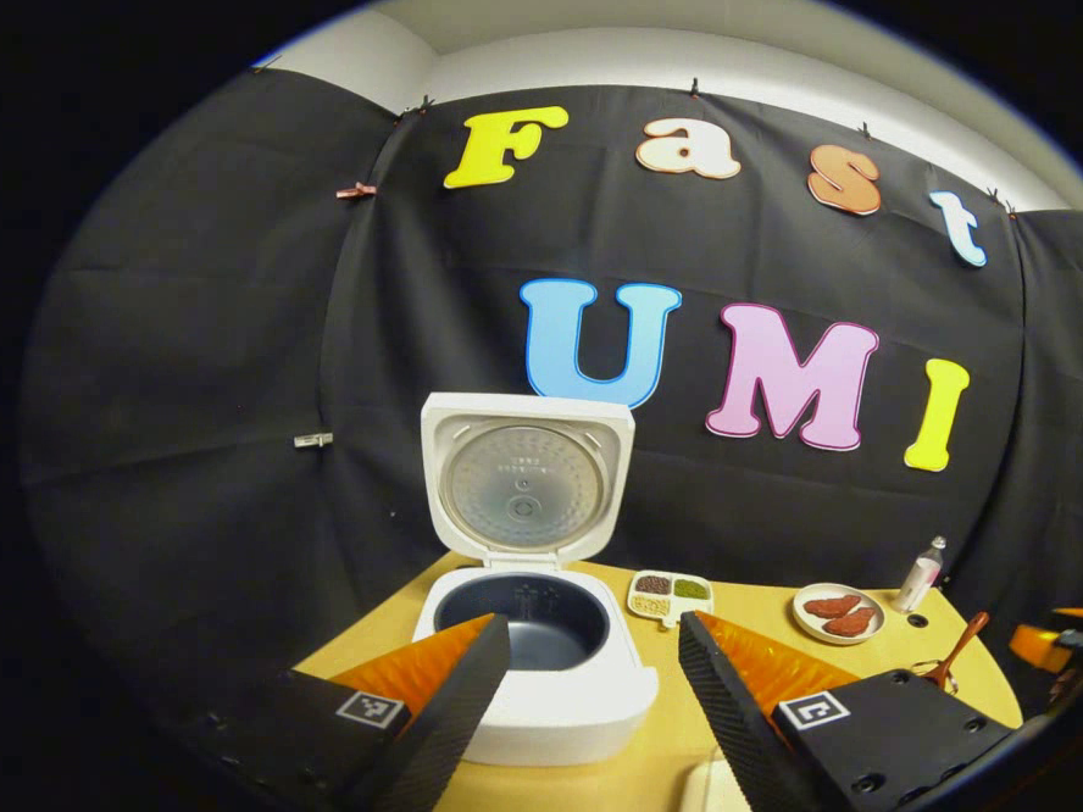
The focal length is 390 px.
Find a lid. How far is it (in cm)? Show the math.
Location: (525, 454)
Endpoints: (426, 476), (623, 483)
Size in pixels = √((623 − 426)² + (483 − 476)²) = 197 px
Physical size ≈ 23.1 cm
Distance = focal length × physical size / size in pixels = 390 × 23.1 / 197 = 45.7 cm
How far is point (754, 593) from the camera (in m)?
0.68
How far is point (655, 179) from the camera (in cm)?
63.7
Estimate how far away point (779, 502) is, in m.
0.74
